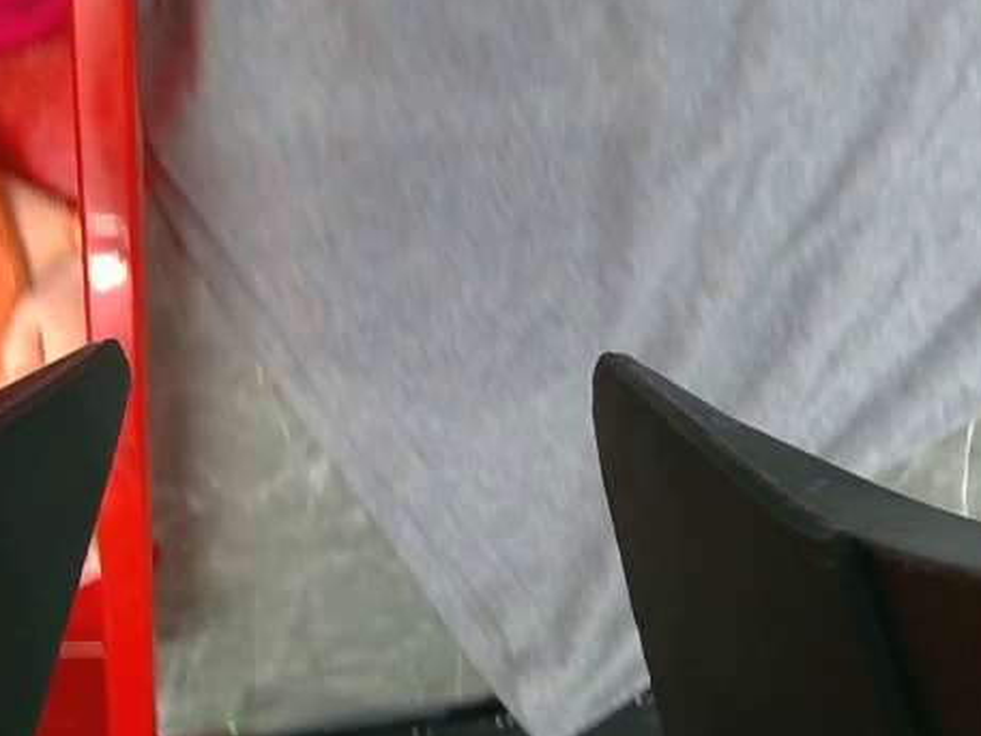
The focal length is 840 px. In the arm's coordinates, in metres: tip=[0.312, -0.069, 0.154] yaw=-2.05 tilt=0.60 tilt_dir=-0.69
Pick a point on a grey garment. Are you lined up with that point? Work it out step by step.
Grey garment: at (666, 59)
Spot straight below the gripper: (316, 198)
Gap right in the image ≈ 0.119 m
Gap up in the image ≈ 0.046 m
Image right, in the arm's axes = (cos(yaw), sin(yaw)) = (cos(-2.05), sin(-2.05)) = (-0.461, -0.887)
Image up, in the arm's axes = (-sin(yaw), cos(yaw)) = (0.887, -0.461)
Move = gap right × image right + gap up × image up = 0.119 × (-0.461, -0.887) + 0.046 × (0.887, -0.461) = (-0.014, -0.127) m
Target = tip + move = (0.312, -0.069) + (-0.014, -0.127) = (0.298, -0.196) m
Distance to move = √((-0.014)² + (-0.127)²) = 0.128 m
Lined up (within 0.02 m)? 0.128 ≥ 0.02, so no
